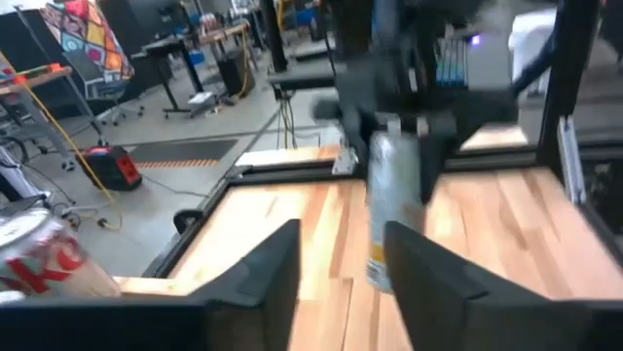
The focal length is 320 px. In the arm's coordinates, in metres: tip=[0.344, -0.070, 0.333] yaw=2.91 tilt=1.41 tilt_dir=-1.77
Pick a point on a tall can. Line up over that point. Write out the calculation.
Tall can: at (405, 210)
Spot straight below the gripper: below the image
Gap right in the image: about 0.053 m
Gap up in the image: about 0.144 m
Image right, in the arm's axes = (cos(yaw), sin(yaw)) = (cos(2.91), sin(2.91)) = (-0.973, 0.230)
Image up, in the arm's axes = (-sin(yaw), cos(yaw)) = (-0.230, -0.973)
Move = gap right * image right + gap up * image up = 0.053 * (-0.973, 0.230) + 0.144 * (-0.230, -0.973) = (-0.085, -0.128) m
Target = tip + move = (0.344, -0.070) + (-0.085, -0.128) = (0.259, -0.198) m
Distance to move = sqrt((-0.085)^2 + (-0.128)^2) = 0.154 m
Lined up before the move (within 0.02 m)? 0.154 >= 0.02, so no
